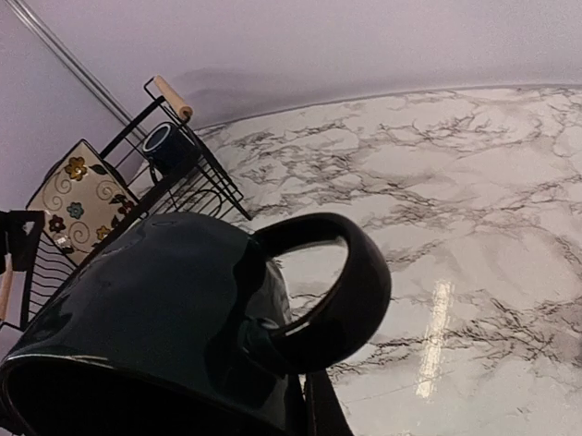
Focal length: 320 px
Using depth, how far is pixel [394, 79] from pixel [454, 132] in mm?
155 mm
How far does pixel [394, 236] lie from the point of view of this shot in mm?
360 mm
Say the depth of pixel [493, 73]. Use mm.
398 mm
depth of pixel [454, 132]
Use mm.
396 mm
